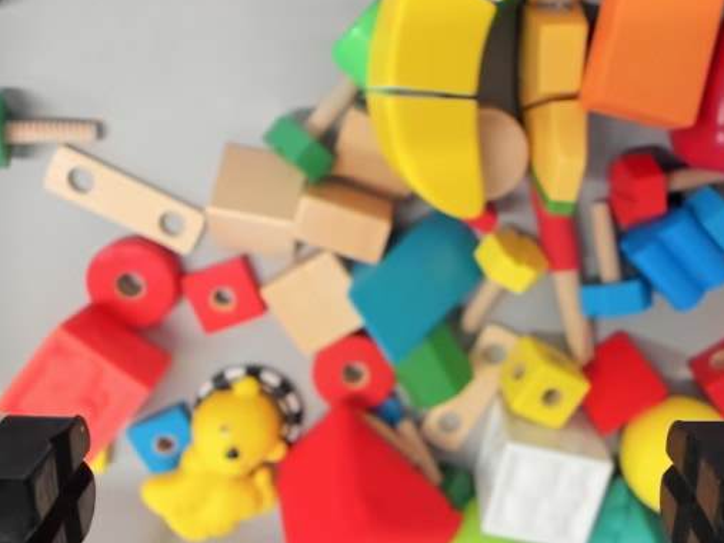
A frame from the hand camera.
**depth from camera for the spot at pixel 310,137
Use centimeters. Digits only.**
34.2

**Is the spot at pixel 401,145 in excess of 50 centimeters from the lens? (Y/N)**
N.

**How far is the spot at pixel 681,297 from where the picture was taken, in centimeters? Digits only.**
34.8

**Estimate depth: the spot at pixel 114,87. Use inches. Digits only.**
14.6

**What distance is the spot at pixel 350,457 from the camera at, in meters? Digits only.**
0.375

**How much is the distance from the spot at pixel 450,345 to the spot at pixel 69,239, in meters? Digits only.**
0.208

